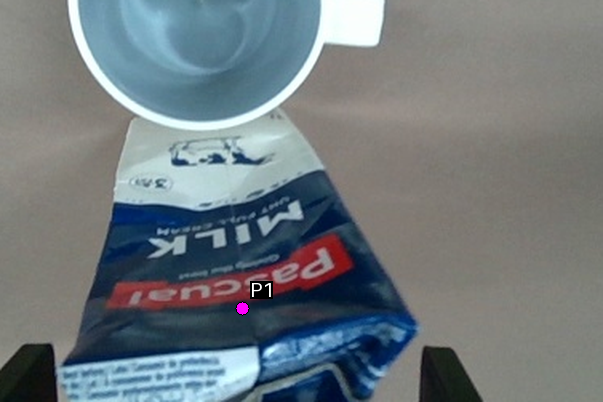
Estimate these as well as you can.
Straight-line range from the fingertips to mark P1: 1.5 inches.
